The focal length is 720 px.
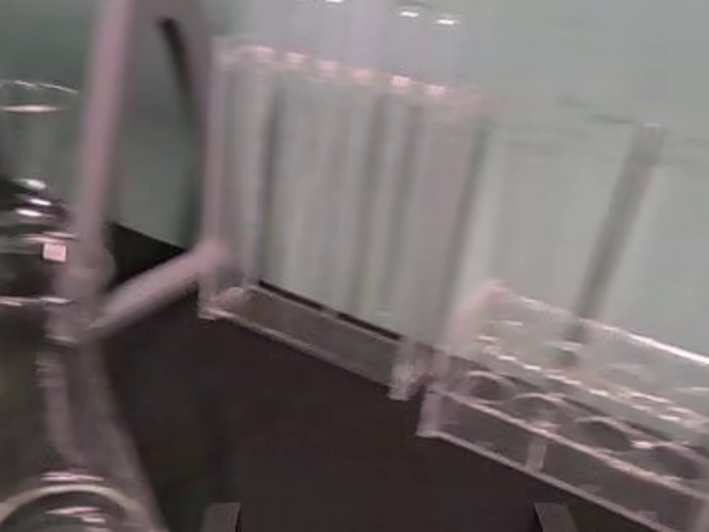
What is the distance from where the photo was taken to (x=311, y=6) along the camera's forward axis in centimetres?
40.9

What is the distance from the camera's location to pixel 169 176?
1.910ft

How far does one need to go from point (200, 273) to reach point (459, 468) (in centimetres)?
24.6

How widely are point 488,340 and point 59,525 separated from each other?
0.281m

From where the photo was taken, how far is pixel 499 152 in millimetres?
437

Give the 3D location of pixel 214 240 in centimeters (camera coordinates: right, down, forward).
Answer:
(-9.3, -1.7, 48.2)

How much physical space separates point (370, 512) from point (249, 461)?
0.227 feet

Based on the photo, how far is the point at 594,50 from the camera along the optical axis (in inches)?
15.38

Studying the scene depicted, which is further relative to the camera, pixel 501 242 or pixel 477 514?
pixel 501 242

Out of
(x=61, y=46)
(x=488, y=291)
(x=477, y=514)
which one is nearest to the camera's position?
(x=477, y=514)

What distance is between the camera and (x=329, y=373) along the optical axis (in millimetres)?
451

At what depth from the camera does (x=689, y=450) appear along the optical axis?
40.8 cm

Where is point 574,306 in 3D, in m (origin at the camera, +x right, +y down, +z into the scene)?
(0.135, 0.025, 0.441)

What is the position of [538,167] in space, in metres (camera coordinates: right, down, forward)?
(0.108, -0.058, 0.427)

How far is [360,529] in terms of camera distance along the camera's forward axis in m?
0.340

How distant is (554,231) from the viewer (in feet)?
1.424

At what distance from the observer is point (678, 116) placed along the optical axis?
1.244 feet

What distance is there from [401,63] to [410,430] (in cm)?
20.7

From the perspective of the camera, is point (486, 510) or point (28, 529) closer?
point (28, 529)

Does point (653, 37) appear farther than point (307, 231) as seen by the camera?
No

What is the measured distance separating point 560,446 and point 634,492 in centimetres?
4.5

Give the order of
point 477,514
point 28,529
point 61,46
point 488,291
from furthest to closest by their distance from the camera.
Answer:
point 61,46 > point 488,291 > point 477,514 > point 28,529

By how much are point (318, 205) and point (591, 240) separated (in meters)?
0.185
